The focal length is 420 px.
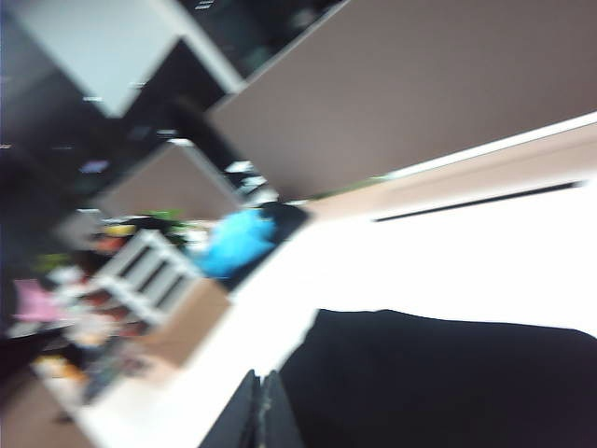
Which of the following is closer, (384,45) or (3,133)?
(384,45)

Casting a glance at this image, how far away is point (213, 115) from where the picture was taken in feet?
3.40

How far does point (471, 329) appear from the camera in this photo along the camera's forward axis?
1.573 feet

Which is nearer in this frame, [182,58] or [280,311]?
[280,311]

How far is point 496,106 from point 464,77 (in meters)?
0.07

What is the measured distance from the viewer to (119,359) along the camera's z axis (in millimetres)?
1081

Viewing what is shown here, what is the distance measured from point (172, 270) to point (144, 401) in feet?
0.92

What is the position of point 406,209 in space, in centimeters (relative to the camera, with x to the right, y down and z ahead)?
(19.0, -2.4, 78.7)

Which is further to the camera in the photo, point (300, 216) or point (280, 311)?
point (300, 216)

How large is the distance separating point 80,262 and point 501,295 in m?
0.81

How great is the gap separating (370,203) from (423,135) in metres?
0.19

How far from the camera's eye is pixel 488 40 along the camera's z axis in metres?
0.59

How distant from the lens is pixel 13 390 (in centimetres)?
53.1

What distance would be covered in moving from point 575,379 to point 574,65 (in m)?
0.41

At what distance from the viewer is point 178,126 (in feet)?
5.03

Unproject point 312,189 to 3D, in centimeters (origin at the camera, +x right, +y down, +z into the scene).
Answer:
(2.1, -8.2, 106.3)

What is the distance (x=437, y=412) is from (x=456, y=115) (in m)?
0.48

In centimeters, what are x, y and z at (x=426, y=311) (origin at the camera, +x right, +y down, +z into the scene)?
(16.1, 11.6, 55.7)

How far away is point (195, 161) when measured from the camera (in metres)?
1.33

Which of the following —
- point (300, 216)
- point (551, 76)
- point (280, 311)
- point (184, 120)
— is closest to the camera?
point (551, 76)

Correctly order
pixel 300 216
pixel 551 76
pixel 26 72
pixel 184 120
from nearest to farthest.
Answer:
pixel 551 76
pixel 300 216
pixel 184 120
pixel 26 72

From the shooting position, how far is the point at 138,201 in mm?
1764

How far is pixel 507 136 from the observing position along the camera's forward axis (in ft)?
2.26
